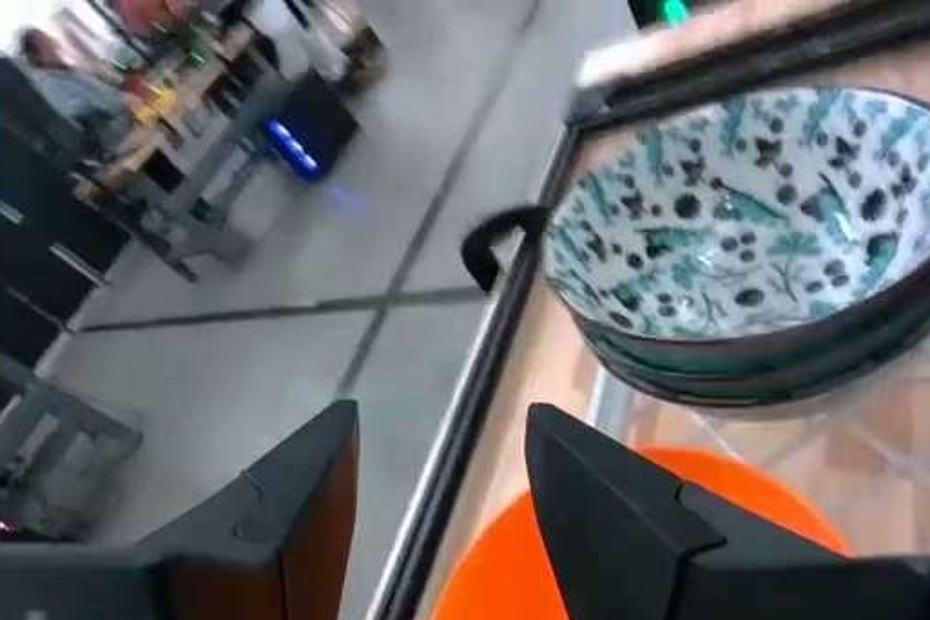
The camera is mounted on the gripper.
What vertical jog, in the gripper's own frame, puts the fingertips in line with the orange bowls @ x=513, y=590? Spell it out. Answer: Down four inches
How far is the patterned bowls @ x=767, y=225 from the end of the gripper fingers? Spell it out. Answer: Seven inches
Right or left: which way to slide the gripper toward the orange bowls @ x=513, y=590? Answer: Right
Estimate the camera's range to the orange bowls @ x=513, y=590. Spell it out. Answer: Eight inches
